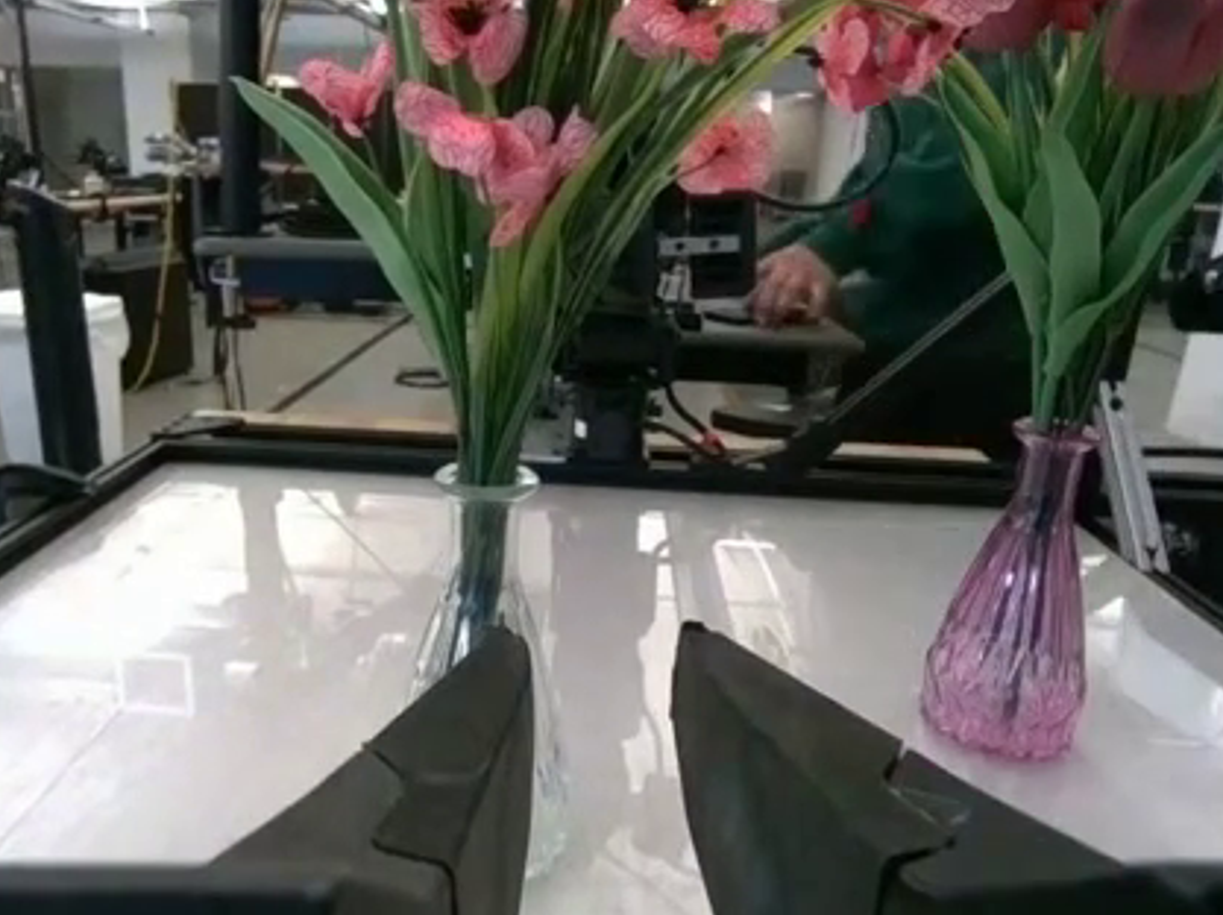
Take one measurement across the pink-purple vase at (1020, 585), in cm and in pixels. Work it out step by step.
Actual size ~ 14.5 cm
Edge pixels: (994, 751), (1044, 433)
Size in the image = sqrt((1044 - 994)**2 + (751 - 433)**2) = 322 px
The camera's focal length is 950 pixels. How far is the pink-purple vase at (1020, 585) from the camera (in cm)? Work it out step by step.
Depth = focal length * actual size / size in the image = 950 * 14.5 / 322 = 42.8 cm
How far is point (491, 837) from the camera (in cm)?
7.2
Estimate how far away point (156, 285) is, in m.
4.625
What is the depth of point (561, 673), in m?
0.494
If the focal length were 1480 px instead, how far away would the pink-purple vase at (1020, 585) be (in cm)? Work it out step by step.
Depth = focal length * actual size / size in the image = 1480 * 14.5 / 322 = 66.6 cm
